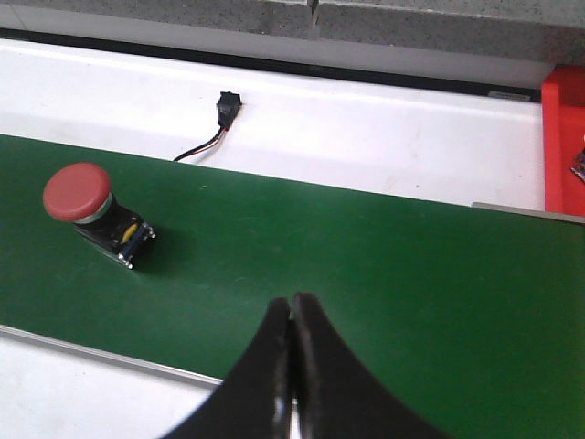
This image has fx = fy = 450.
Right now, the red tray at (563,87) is 407 millimeters from the gripper tips.
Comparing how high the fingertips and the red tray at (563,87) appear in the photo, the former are lower.
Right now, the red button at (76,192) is 179 millimeters from the gripper tips.
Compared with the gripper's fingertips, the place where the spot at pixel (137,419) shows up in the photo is lower.
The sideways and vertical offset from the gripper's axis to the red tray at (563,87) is 241 millimeters to the right and 30 millimeters up.
